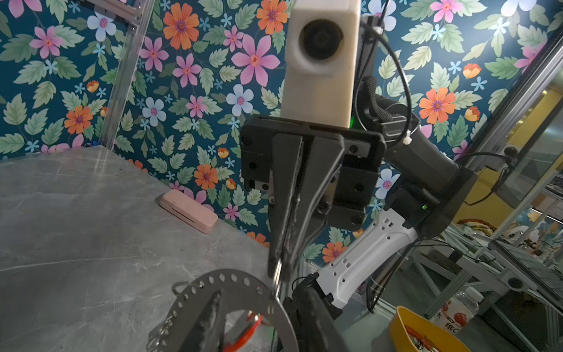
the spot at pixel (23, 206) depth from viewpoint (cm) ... 43
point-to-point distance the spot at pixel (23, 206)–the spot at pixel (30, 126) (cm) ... 23
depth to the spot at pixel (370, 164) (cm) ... 17
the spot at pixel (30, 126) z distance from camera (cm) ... 53
